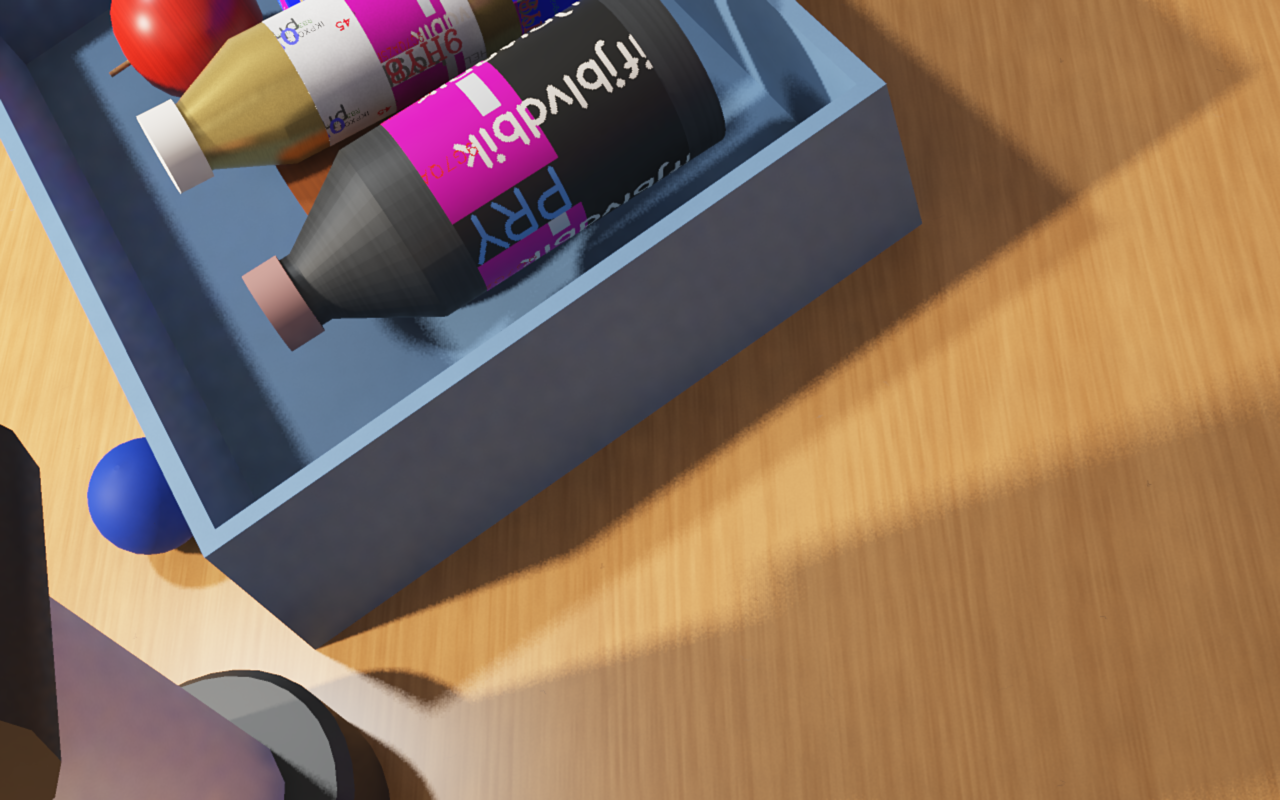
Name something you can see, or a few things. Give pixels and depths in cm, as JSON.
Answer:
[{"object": "ball", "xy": [135, 501], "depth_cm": 57.2}]

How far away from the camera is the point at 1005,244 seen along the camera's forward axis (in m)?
0.565

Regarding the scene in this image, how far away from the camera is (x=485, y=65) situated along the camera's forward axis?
0.542m

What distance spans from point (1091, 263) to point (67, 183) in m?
0.407

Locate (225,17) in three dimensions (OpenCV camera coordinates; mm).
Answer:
(-173, -160, 681)

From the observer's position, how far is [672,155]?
1.804 feet

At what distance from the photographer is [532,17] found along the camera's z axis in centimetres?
63.9

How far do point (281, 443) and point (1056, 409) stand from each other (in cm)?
28.2

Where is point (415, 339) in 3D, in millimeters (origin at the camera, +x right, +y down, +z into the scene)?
(-85, -23, 618)

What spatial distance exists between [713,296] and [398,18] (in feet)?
0.483

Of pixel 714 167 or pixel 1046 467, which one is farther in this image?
pixel 714 167

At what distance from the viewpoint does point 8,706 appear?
353mm

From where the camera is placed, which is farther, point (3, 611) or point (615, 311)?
point (615, 311)

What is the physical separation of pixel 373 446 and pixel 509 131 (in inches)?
4.34

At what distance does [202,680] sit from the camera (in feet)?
1.735

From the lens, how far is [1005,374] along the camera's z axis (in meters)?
0.539

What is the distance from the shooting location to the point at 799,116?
609 millimetres

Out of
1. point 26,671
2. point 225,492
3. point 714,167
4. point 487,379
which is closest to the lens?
point 26,671
